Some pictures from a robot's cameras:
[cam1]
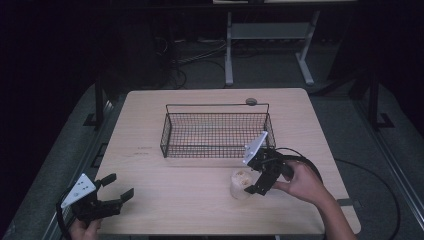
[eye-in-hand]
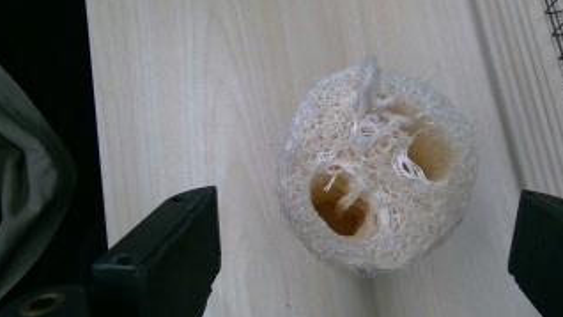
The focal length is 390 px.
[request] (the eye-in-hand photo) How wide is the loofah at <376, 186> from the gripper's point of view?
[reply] The true width of the loofah at <376, 186> is 57 millimeters.
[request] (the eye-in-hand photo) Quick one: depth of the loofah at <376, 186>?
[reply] The range from the camera to the loofah at <376, 186> is 115 millimeters.
